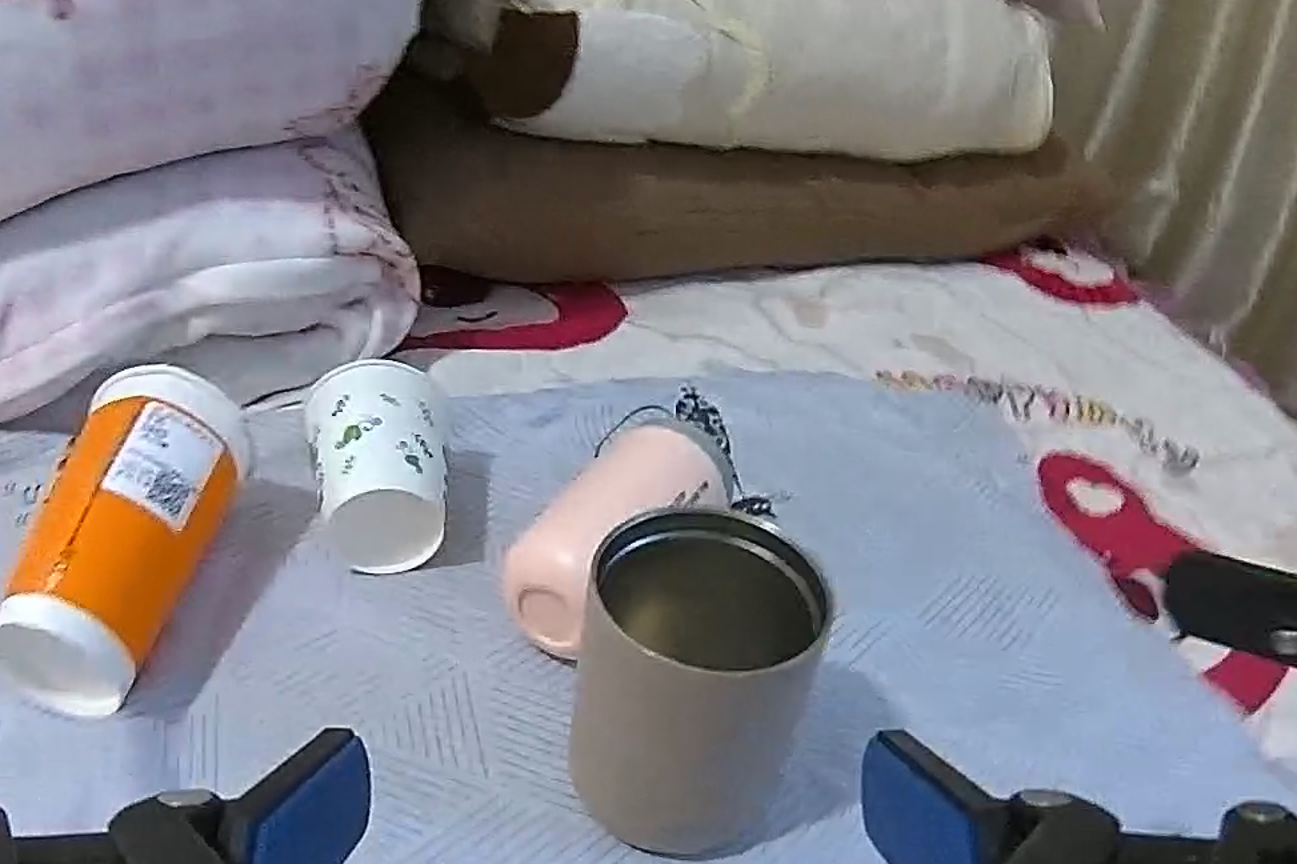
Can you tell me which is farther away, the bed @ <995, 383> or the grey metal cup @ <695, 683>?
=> bed
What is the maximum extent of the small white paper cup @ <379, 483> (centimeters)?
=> 10.1
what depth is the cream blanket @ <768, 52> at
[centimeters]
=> 64.0
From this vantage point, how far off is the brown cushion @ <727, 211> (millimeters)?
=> 714
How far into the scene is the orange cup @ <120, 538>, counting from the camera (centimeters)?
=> 35.5
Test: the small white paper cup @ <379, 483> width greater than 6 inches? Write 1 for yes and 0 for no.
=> 0
